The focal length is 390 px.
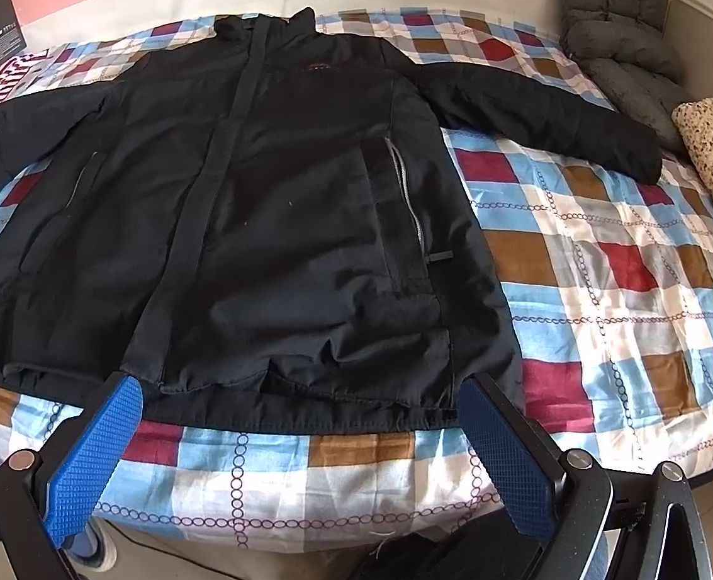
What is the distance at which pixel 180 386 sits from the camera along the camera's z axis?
197 mm

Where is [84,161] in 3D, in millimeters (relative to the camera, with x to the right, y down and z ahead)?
(-311, -148, 350)

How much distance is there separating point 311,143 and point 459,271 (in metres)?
0.20

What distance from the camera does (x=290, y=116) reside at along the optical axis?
411 mm

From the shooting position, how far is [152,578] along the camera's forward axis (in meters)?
0.44

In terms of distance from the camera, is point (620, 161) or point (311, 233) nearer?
point (311, 233)

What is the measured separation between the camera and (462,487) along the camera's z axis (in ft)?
0.72

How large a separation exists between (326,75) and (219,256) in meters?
0.34

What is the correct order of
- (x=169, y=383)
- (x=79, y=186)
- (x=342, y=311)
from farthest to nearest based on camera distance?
(x=79, y=186), (x=342, y=311), (x=169, y=383)

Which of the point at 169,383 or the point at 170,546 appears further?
the point at 170,546

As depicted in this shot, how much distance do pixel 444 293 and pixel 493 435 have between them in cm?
20.0

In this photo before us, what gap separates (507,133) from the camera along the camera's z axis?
1.526 ft

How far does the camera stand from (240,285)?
0.25 m

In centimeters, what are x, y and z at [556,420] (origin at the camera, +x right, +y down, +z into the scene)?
(14.7, 9.3, 24.2)

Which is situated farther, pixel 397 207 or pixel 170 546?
pixel 170 546

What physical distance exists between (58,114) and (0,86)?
21.28 inches

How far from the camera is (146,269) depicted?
260 mm

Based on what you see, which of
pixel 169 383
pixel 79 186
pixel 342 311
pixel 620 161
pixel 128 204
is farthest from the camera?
pixel 620 161

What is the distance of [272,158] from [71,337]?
244mm

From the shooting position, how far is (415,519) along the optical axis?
214 mm

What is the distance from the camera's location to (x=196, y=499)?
0.20 metres

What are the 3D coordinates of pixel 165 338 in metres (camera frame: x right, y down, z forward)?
(-0.116, 0.031, 0.218)

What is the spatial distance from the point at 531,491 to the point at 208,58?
653mm
